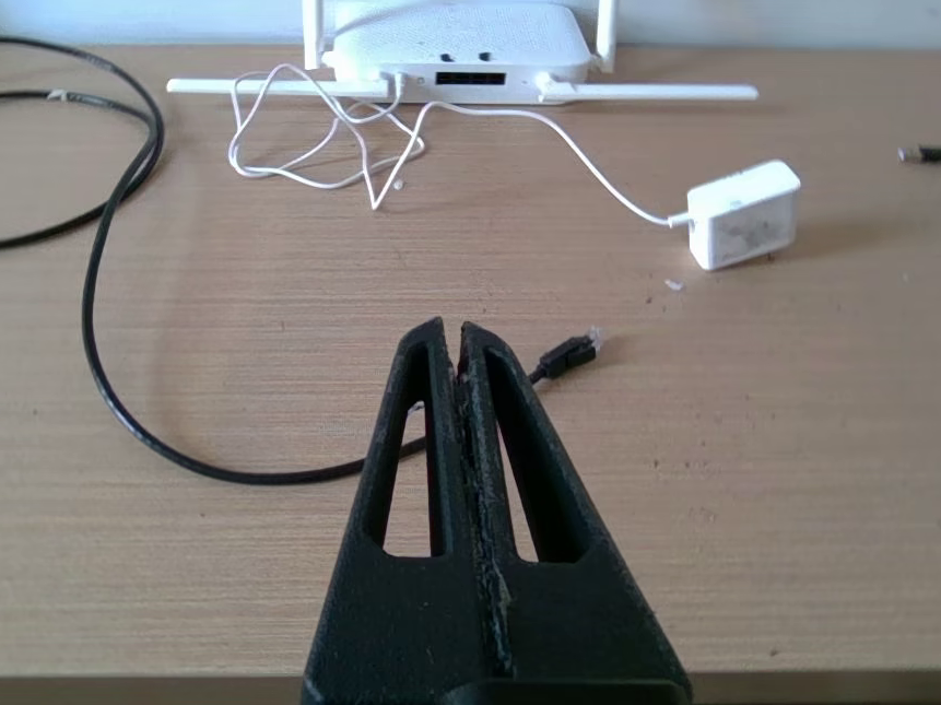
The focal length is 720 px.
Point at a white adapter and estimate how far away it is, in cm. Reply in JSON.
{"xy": [743, 214], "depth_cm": 41.2}
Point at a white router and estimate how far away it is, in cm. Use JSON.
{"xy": [460, 49], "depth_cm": 57.6}
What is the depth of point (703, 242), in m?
0.43
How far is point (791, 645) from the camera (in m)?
0.29
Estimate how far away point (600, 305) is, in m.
0.42
